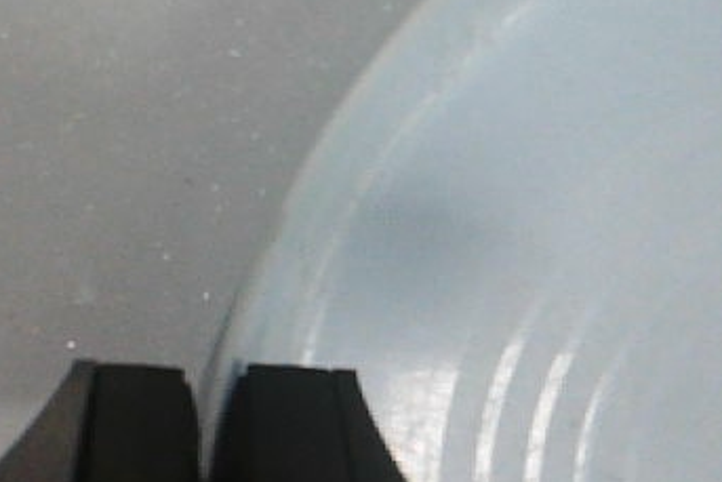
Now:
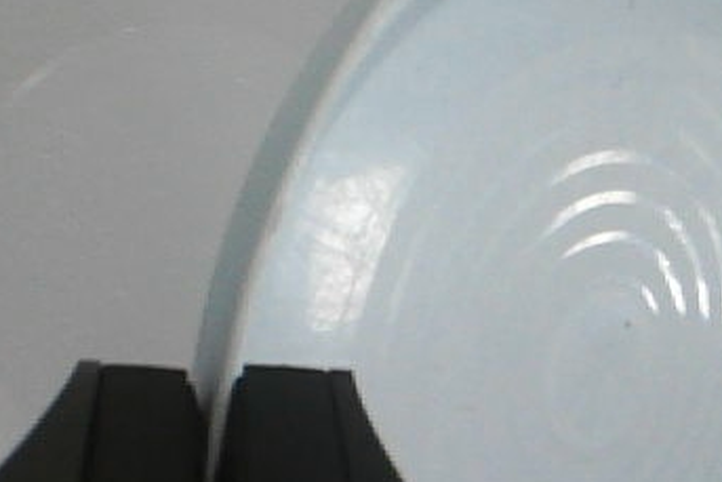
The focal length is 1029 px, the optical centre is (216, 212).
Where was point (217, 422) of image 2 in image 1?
on the gripper
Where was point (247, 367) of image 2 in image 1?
moved
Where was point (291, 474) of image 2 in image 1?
on the gripper
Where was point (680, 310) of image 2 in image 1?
out of view
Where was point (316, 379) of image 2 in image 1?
on the gripper
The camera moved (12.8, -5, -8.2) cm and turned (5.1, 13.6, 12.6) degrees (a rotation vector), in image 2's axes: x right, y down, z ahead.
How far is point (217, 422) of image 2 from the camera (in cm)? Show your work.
In image 1: it moves with the camera, so can't triangulate
Depth ≈ 11.5 cm
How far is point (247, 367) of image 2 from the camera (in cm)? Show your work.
In image 1: it moved, so can't triangulate
Depth ≈ 11.2 cm
